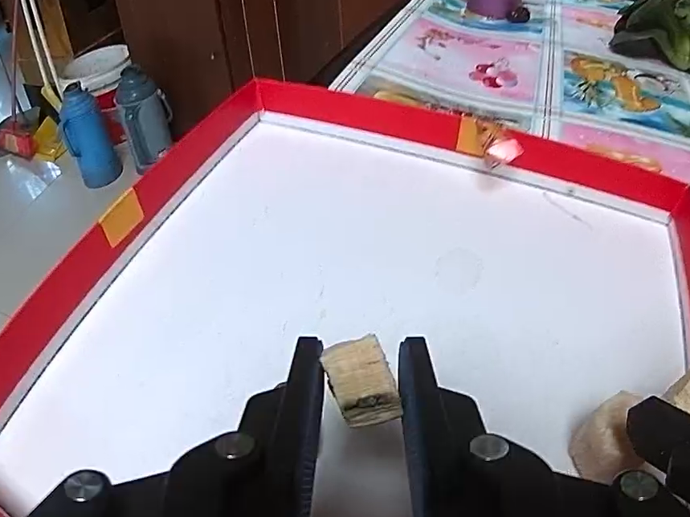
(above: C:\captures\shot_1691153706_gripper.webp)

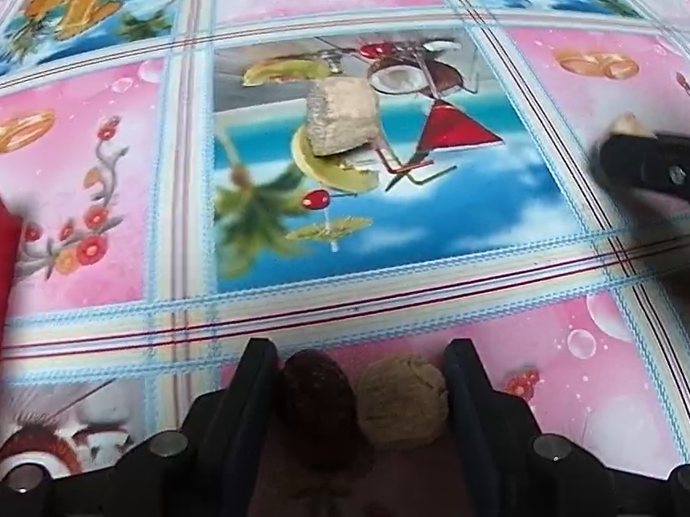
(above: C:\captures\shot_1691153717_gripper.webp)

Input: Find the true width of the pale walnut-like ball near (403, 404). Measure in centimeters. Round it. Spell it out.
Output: Two centimetres.
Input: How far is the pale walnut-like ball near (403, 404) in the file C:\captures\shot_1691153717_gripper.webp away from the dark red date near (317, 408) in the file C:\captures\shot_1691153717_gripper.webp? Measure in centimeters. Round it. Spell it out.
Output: Two centimetres.
